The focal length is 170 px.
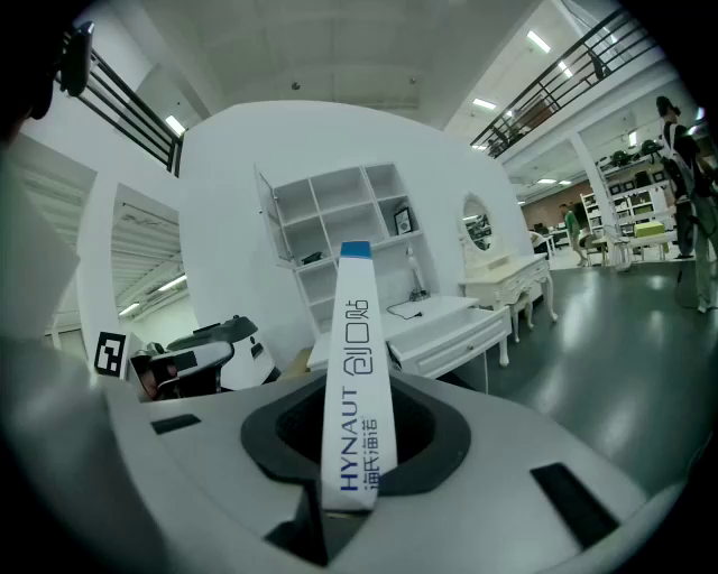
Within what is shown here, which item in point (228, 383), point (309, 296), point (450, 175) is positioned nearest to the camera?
point (228, 383)

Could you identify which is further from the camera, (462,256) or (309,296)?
(462,256)

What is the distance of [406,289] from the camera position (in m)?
1.43

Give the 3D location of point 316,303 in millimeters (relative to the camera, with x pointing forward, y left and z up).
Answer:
(1116, 278, -116)

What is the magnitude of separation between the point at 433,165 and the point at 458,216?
60.2 cm

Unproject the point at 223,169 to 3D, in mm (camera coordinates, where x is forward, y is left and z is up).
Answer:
(1235, 1354, 1173)

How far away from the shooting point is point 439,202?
146.6 centimetres

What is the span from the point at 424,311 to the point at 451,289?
693mm

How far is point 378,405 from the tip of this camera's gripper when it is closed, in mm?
44

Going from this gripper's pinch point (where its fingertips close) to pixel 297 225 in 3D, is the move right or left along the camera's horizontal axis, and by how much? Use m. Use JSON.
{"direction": "left", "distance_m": 0.431}

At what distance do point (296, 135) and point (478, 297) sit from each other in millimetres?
2308

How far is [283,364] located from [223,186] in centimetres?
177.6

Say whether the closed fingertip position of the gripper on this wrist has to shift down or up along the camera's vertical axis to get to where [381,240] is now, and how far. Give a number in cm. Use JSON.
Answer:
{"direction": "up", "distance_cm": 39.8}

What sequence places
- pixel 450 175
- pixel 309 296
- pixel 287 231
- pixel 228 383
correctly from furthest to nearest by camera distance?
pixel 450 175 > pixel 309 296 > pixel 287 231 > pixel 228 383

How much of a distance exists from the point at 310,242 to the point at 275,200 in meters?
0.41

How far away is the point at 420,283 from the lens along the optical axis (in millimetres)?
1319

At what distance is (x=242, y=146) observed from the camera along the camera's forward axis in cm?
124.7

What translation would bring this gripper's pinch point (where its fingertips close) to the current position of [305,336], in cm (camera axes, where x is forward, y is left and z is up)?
(125.2, 43.5, -37.6)

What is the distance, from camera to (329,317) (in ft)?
4.46

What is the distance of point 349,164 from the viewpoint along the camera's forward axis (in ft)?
4.44

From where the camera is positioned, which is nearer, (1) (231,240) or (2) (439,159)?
(1) (231,240)

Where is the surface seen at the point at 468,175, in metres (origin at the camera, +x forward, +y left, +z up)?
(1.511, -1.240, 1.249)

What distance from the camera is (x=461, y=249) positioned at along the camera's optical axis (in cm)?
150.9

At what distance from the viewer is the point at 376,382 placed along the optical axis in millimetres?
73

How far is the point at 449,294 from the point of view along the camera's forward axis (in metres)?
1.49

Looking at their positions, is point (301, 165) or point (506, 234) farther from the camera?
point (506, 234)

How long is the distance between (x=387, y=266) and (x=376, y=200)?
21.25 inches
